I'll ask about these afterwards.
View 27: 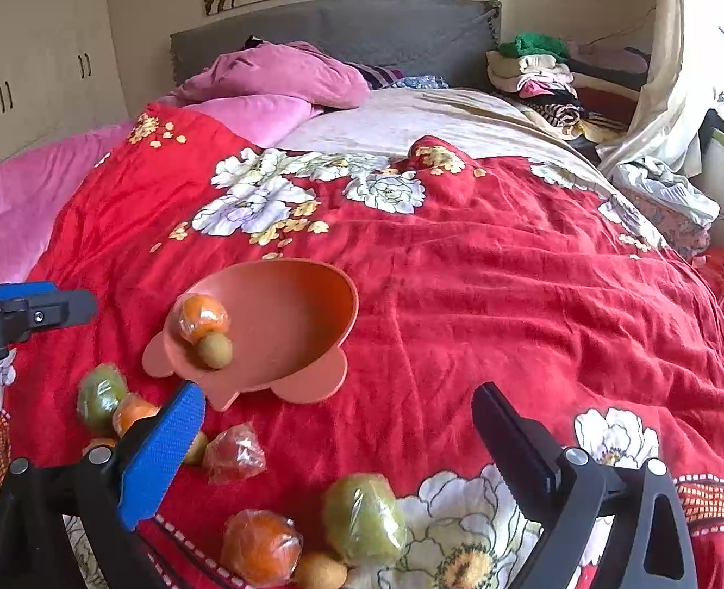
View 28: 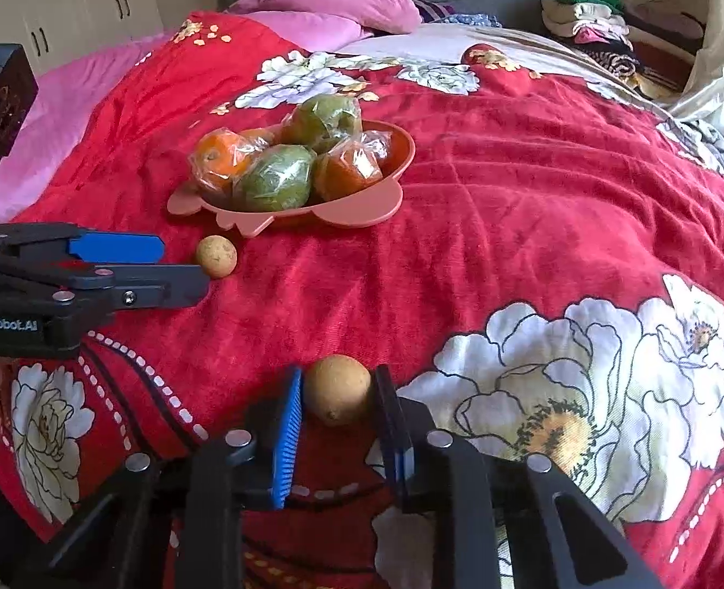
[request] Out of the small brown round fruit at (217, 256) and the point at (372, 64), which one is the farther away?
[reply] The point at (372, 64), it's more distant.
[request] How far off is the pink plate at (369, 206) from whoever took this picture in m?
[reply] Maybe 0.16 meters.
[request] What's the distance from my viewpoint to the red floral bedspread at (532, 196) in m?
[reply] Its depth is about 0.16 meters.
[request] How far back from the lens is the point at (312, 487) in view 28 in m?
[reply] 0.10 meters, roughly.
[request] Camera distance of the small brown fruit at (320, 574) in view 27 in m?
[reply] Somewhere near 0.12 meters.
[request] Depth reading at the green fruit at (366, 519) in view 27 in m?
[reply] Roughly 0.12 meters.
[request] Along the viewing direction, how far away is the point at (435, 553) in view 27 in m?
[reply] About 0.12 meters from the camera.
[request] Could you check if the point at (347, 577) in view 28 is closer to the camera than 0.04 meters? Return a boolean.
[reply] False
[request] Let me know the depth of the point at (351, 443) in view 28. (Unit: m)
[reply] Looks like 0.10 meters.
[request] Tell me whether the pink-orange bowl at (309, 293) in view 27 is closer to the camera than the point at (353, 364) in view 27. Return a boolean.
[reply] False
